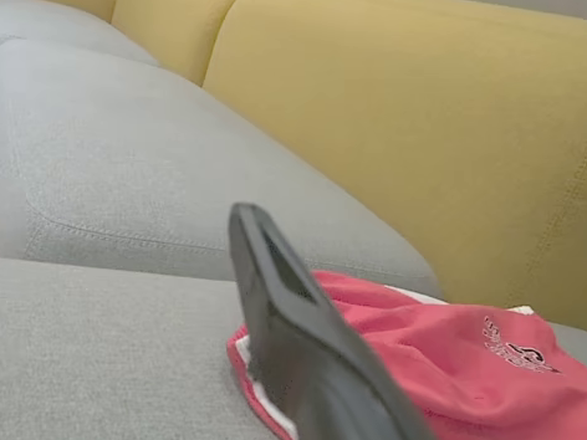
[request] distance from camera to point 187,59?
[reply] The camera is 176.3 cm from point 187,59.
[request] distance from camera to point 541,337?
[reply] The camera is 54.3 cm from point 541,337.
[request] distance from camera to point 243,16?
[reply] The camera is 156.6 cm from point 243,16.
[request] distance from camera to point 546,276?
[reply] The camera is 84.4 cm from point 546,276.
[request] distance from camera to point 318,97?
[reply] The camera is 122.0 cm from point 318,97.
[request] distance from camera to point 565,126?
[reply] The camera is 82.1 cm from point 565,126.
